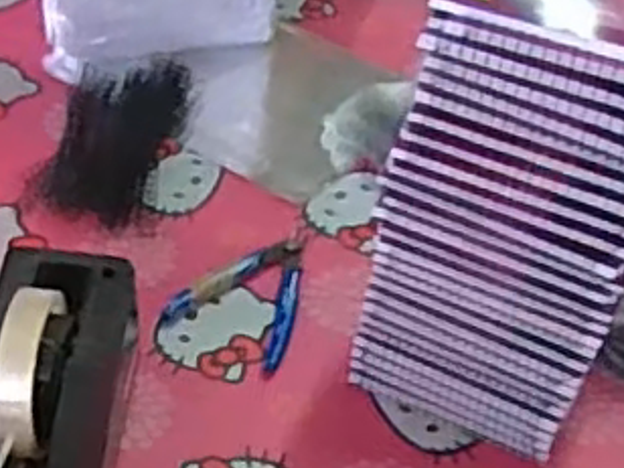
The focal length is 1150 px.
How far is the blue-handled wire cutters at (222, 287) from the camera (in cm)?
76.9
